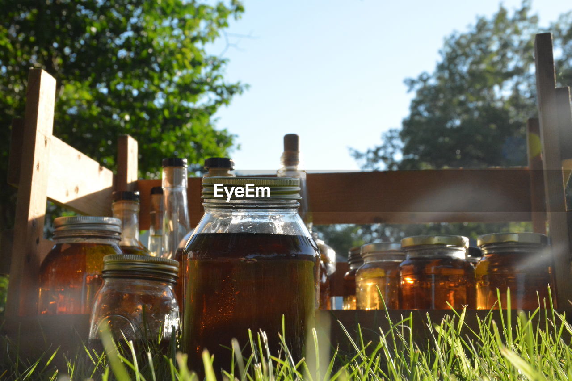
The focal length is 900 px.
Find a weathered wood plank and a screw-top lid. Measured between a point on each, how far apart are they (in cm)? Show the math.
Weathered wood plank: pixel (32, 194), depth ≈ 110.7 cm
Screw-top lid: pixel (271, 183), depth ≈ 80.3 cm
Offset in the image plane ≈ 29.9 cm
Depth offset = 110.7 − 80.3 = 30.4 cm
Distance = √(offset in the image plane² + depth offset²) = √(29.9² + 30.4²) = 42.6 cm
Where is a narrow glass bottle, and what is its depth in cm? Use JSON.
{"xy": [305, 214], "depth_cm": 120.2}
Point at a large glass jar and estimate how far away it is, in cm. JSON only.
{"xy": [249, 269], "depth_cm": 79.1}
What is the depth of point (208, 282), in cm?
79.5
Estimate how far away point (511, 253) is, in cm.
101.8
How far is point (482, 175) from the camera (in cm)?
127.5
